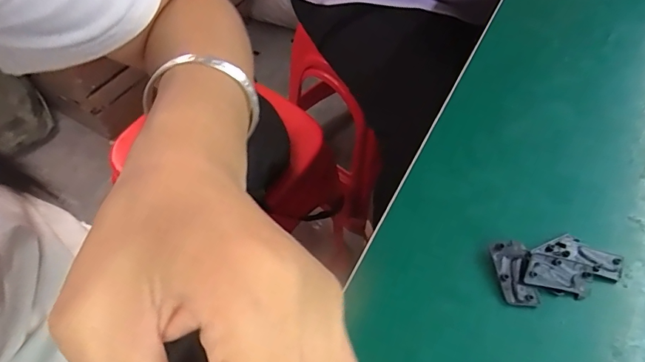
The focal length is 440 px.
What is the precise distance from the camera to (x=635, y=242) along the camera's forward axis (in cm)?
24.2

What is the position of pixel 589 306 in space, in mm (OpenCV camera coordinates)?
(133, 62, 221)

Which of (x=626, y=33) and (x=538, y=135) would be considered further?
(x=626, y=33)

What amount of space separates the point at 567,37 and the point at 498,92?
9.0 centimetres

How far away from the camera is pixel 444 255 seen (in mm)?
236

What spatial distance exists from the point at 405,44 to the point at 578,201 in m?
0.33

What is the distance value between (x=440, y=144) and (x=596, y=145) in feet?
0.32

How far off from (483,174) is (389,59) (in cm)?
28.5

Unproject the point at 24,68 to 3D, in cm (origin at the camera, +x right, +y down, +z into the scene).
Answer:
(-17.9, -6.8, 26.7)

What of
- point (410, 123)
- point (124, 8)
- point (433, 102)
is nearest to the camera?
point (124, 8)

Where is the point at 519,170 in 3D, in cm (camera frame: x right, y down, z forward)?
(12.2, -0.7, 27.5)

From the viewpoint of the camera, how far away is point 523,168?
27.6 centimetres

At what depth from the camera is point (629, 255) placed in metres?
0.24

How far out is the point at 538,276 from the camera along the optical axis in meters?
0.22

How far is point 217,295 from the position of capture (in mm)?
103

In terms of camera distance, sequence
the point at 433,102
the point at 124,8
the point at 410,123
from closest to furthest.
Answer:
the point at 124,8 < the point at 433,102 < the point at 410,123

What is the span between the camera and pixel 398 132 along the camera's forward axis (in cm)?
57.9

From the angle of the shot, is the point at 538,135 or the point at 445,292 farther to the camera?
the point at 538,135

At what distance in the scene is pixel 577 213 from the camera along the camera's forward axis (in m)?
0.25

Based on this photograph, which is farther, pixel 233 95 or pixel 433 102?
pixel 433 102

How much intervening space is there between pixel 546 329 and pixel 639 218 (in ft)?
0.31

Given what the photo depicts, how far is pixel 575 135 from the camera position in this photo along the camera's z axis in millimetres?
293
